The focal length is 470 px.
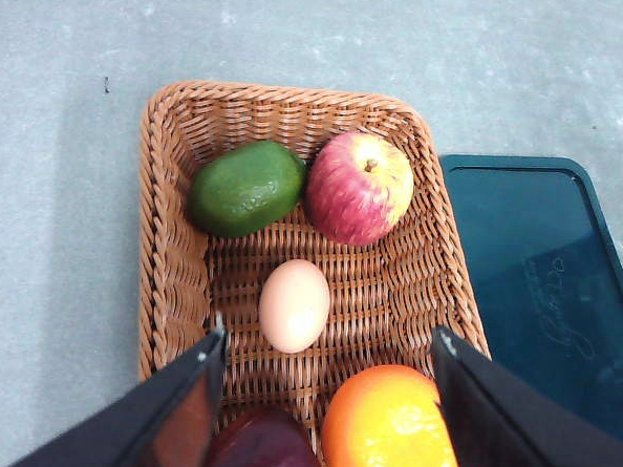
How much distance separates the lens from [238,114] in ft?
1.081

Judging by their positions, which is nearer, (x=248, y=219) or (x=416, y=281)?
(x=248, y=219)

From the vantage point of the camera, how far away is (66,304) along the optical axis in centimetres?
30.4

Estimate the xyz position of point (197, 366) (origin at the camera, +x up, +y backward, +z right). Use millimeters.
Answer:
(-29, -104, -24)

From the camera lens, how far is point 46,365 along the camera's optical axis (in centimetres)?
28.9

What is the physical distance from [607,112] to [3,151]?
55.7cm

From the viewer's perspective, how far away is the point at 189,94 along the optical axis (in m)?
0.309

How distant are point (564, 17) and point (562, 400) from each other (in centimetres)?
44.5

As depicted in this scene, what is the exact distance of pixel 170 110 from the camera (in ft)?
1.000

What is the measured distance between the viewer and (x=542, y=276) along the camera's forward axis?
1.282 feet

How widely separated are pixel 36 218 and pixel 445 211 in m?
0.271

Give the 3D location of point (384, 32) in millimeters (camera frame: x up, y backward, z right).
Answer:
(200, -468, 72)

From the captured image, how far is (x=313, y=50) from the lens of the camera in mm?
436

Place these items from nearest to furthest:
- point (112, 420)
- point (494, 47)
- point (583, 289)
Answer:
1. point (112, 420)
2. point (583, 289)
3. point (494, 47)

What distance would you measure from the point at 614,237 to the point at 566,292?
9.0cm

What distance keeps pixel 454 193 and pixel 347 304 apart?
0.480ft

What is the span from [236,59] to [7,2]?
179 millimetres

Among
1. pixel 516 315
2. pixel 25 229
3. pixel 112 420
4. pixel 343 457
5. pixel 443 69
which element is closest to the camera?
pixel 112 420

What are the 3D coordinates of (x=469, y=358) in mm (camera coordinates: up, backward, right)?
(-28, -105, 35)

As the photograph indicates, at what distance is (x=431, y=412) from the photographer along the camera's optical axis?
256 millimetres

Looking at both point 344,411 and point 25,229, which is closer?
point 344,411

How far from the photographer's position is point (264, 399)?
298 mm

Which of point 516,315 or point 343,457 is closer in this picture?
point 343,457
